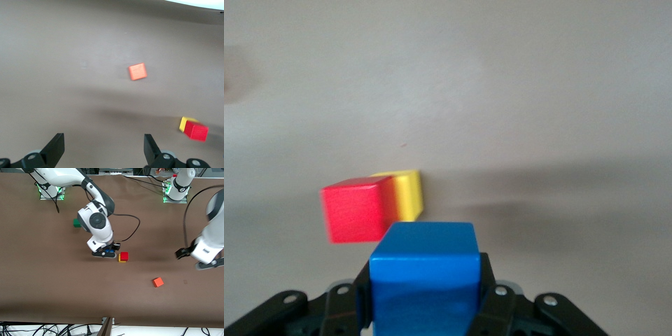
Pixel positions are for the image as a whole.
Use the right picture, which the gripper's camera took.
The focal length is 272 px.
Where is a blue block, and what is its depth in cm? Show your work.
Location: (423, 279)
Edge pixels: (370, 278), (478, 278)
Apparent span = 478 - 370 = 108 px
Real span ≈ 5.0 cm
Depth = focal length · real span / apparent span = 272 · 5.0 / 108 = 12.6 cm
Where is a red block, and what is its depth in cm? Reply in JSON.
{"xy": [356, 210], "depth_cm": 21.7}
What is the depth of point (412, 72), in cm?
30.0
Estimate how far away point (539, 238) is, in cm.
30.8
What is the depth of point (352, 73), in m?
0.308
